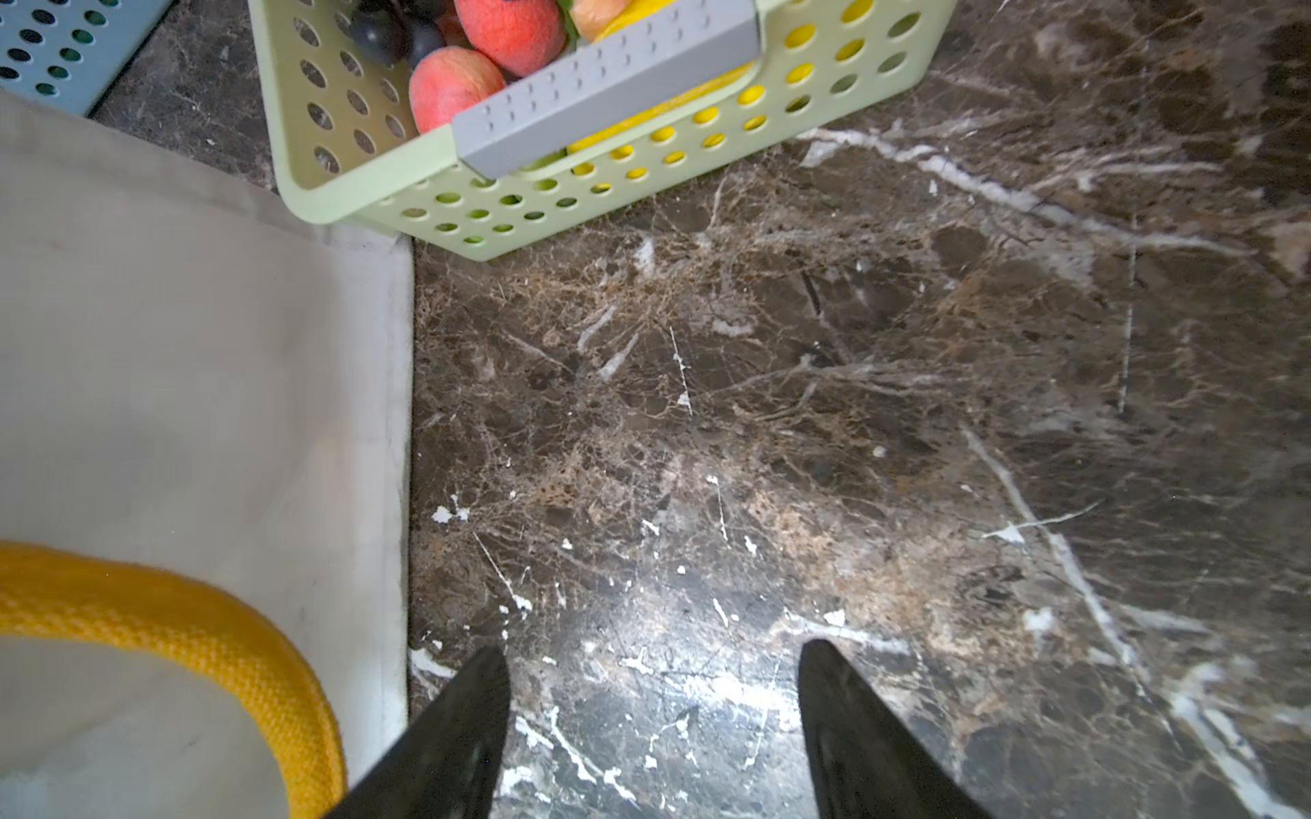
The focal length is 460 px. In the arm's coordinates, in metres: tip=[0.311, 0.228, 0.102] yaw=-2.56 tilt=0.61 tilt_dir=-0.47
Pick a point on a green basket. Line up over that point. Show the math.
Green basket: at (639, 192)
Spot straight below the gripper: (726, 554)
Offset right in the picture ~ -0.029 m
Offset up in the picture ~ 0.134 m
Picture right, in the arm's axes = (cos(yaw), sin(yaw)) = (cos(-2.56), sin(-2.56)) = (-0.836, -0.549)
Picture up, in the arm's axes = (-sin(yaw), cos(yaw)) = (0.549, -0.836)
Move = offset right * picture right + offset up * picture up = -0.029 * (-0.836, -0.549) + 0.134 * (0.549, -0.836) = (0.098, -0.096) m
Target = tip + move = (0.311, 0.228) + (0.098, -0.096) = (0.409, 0.132) m
Distance to move = sqrt(0.098**2 + (-0.096)**2) = 0.137 m
Lined up already (within 0.02 m)? 0.137 >= 0.02, so no
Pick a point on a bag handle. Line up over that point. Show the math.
Bag handle: at (212, 639)
Spot straight below the gripper: (726, 554)
Offset right in the picture ~ -0.119 m
Offset up in the picture ~ -0.006 m
Picture right, in the arm's axes = (cos(yaw), sin(yaw)) = (cos(-2.56), sin(-2.56)) = (-0.836, -0.549)
Picture up, in the arm's axes = (-sin(yaw), cos(yaw)) = (0.549, -0.836)
Move = offset right * picture right + offset up * picture up = -0.119 * (-0.836, -0.549) + (-0.006) * (0.549, -0.836) = (0.096, 0.070) m
Target = tip + move = (0.311, 0.228) + (0.096, 0.070) = (0.407, 0.298) m
Distance to move = sqrt(0.096**2 + 0.070**2) = 0.119 m
Lined up already (within 0.02 m)? 0.119 >= 0.02, so no
